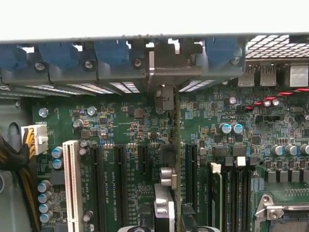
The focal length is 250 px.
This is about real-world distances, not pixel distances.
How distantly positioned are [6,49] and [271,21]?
87mm

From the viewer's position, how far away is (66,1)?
0.063 meters

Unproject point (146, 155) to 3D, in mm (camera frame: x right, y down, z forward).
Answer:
(-7, 33, 207)

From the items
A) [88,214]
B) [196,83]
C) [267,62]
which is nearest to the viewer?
[196,83]

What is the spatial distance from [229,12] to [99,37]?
3.4 centimetres

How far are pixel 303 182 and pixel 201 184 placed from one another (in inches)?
3.60

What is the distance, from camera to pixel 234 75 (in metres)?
0.107

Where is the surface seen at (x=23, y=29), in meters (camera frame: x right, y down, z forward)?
(-0.033, -0.022, 0.064)

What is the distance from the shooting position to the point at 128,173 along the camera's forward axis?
215 millimetres

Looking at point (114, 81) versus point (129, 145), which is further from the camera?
point (129, 145)

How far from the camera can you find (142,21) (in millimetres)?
64

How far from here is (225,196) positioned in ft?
0.694

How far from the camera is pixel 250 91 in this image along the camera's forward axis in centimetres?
21.4

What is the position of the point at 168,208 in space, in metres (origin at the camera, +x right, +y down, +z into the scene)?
(0.007, 0.049, 0.129)

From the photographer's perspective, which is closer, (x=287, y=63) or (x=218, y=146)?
(x=287, y=63)

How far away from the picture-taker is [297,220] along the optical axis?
0.707 feet

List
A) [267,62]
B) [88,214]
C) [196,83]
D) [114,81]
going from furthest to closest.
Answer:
[88,214] > [267,62] > [196,83] > [114,81]

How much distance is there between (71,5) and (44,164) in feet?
0.600

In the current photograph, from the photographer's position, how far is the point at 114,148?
0.686 feet

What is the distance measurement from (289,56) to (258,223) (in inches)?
5.66

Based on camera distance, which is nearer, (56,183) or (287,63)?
(287,63)

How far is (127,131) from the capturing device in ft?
0.703
